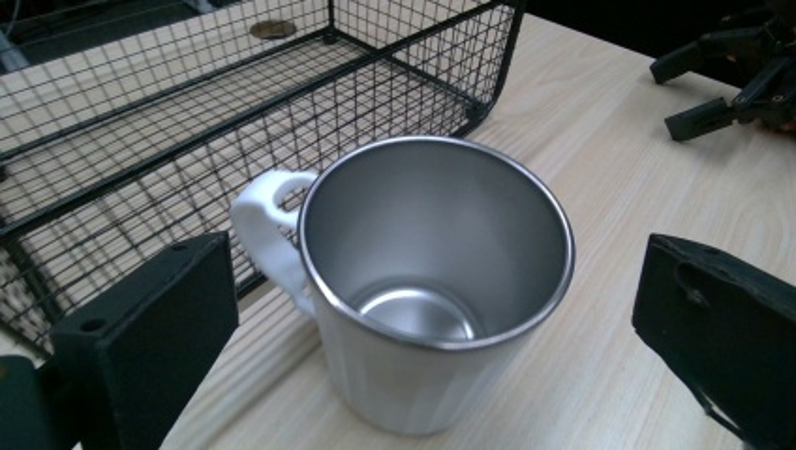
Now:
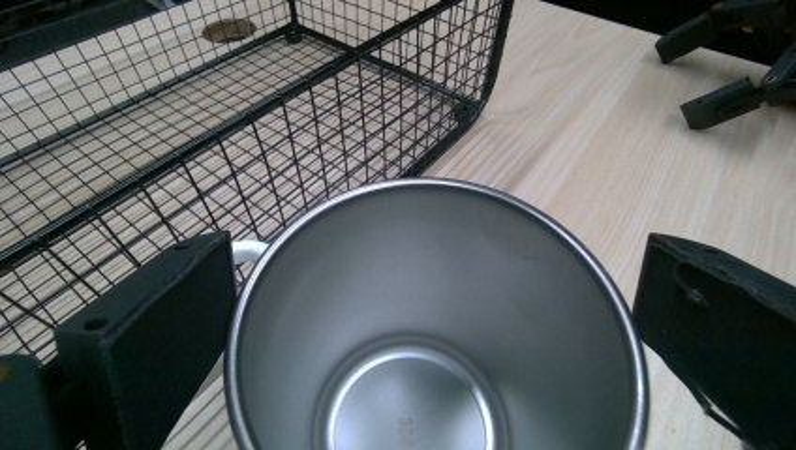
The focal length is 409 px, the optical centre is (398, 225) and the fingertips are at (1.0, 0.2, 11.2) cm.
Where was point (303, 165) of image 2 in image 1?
[325, 140]
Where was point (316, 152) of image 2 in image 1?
[340, 131]
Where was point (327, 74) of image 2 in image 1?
[351, 69]
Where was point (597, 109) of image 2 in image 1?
[593, 118]
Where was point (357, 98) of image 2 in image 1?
[378, 90]
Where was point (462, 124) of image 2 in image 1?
[472, 121]
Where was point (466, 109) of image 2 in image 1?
[476, 109]
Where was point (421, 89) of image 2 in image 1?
[436, 88]
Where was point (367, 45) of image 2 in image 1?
[389, 48]
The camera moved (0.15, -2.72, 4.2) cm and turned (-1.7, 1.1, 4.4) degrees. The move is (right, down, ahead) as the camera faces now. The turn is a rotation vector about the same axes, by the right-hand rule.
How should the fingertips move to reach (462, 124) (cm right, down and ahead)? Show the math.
Same point in image 1: (472, 121)
Lens distortion: small
Without the rotation = (472, 121) rotated by (1.7, -1.1, -4.4) degrees = (456, 103)
Disparity in y = 103 - 124 = -21 px
Pixels from centre = 103 - 225 = -122 px
Depth = (focal length * move down - pixels from centre * move ahead) / disparity = (409 * (-2.72) - (-122) * 4.2) / (-21) = (-1112.48 - (-512.4)) / (-21) = -600.08 / (-21) = 28.6 cm
Right of the camera = (x - centre x) * depth / focal length = (462 - 398) * 28.6 / 409 = 4.5 cm
Down from the camera = (y - centre y) * depth / focal length = (124 - 225) * 28.6 / 409 = -7.1 cm
Offset = (right, down, depth) - fingertips = (4.5, -7.1, 28.6) - (1.0, 0.2, 11.2) = (3.5, -7.3, 17.4) cm
Between the fingers? no
